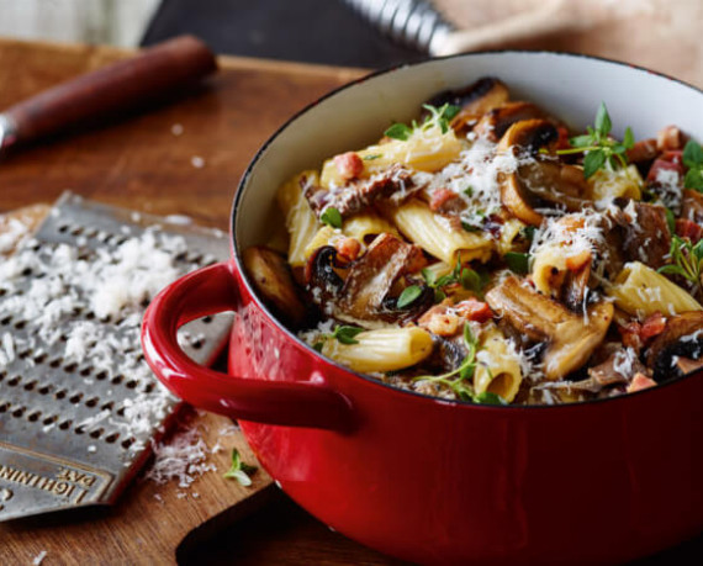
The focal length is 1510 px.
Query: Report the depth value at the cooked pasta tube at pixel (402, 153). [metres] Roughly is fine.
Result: Maybe 0.51 m.
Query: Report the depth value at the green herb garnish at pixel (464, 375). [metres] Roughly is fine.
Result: Maybe 0.44 m.
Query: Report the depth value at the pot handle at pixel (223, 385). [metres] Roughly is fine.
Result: Maybe 0.43 m.
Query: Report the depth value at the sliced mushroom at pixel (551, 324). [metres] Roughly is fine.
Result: Maybe 0.46 m.
